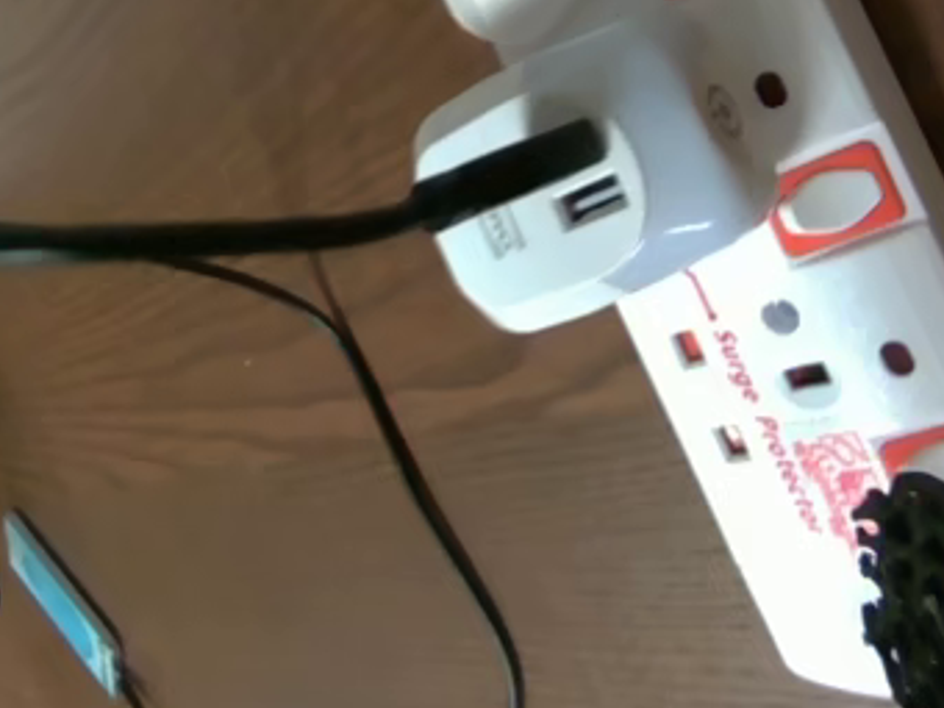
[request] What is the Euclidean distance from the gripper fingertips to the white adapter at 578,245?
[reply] 8.3 cm
